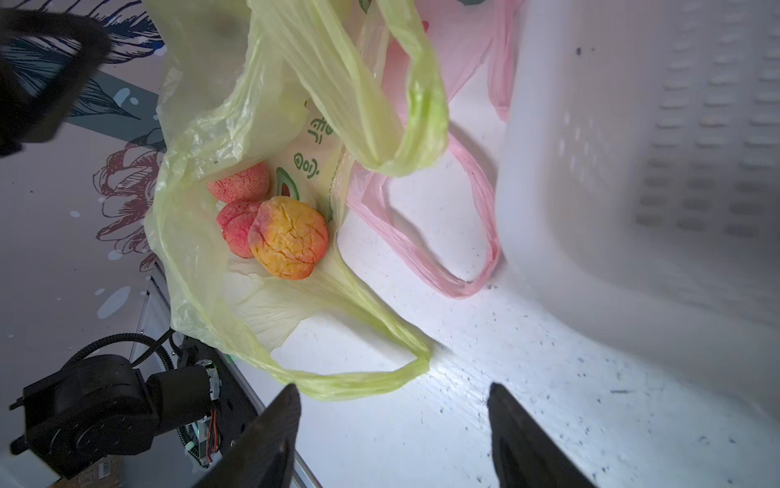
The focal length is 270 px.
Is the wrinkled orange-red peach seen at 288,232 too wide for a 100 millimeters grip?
No
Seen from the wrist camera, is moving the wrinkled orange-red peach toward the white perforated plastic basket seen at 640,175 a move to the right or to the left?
right
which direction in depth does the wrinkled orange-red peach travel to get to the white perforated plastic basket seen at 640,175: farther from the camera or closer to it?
closer
